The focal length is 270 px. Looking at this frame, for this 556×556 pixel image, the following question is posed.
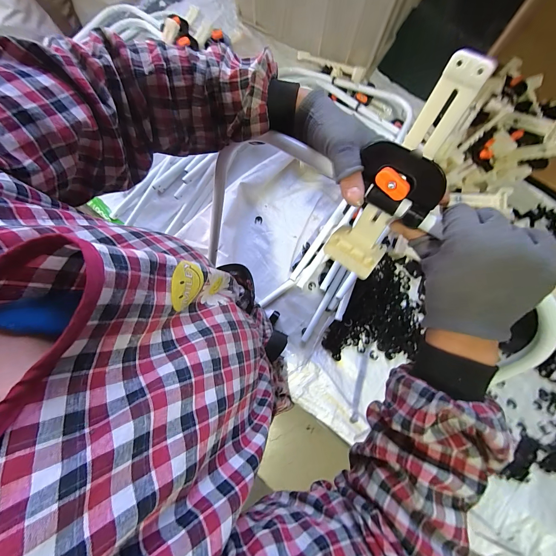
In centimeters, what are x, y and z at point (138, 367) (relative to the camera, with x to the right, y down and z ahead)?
(-8.5, 5.5, 16.5)

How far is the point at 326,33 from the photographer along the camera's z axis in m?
0.833

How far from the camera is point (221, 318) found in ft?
0.747

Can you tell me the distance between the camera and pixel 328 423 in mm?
573

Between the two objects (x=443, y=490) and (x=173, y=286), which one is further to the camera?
(x=443, y=490)

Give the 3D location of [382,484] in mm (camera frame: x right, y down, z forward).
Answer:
(87, 173, 225)

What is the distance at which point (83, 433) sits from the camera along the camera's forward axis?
0.127 m

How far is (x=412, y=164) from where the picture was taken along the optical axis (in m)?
0.229

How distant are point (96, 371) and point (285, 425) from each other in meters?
1.331

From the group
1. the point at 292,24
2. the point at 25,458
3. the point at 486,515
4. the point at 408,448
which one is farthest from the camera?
the point at 292,24

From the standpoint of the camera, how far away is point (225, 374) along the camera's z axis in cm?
19.9

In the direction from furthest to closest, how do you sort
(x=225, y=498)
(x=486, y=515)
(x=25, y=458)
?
(x=486, y=515) → (x=225, y=498) → (x=25, y=458)

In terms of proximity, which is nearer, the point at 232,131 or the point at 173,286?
the point at 173,286

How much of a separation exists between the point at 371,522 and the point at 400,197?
0.264 meters

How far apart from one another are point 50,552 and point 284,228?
648 mm

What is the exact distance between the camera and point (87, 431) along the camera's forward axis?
0.423ft

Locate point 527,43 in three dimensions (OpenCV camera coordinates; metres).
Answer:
(0.842, -0.791, 0.908)

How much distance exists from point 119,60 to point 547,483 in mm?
1037

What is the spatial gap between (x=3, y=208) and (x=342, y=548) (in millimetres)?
316

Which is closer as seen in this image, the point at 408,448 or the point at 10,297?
the point at 10,297

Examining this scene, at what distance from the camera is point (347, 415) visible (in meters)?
0.583

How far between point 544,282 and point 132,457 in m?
0.285

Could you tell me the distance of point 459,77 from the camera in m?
0.200
